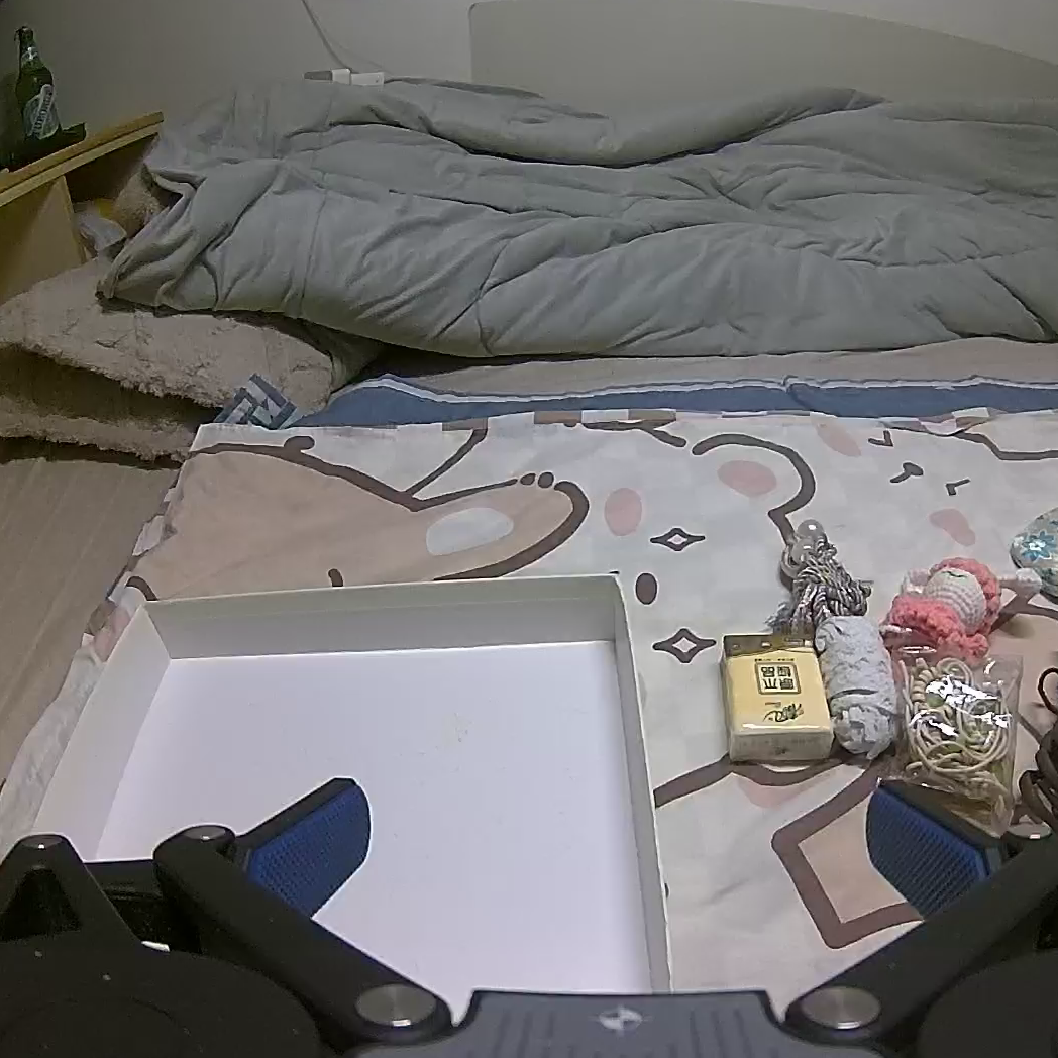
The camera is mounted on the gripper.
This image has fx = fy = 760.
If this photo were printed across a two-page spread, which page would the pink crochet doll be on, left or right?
Right.
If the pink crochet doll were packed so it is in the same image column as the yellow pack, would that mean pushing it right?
No.
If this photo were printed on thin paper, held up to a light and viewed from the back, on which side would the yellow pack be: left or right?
Left.
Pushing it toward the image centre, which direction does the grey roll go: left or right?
Left.
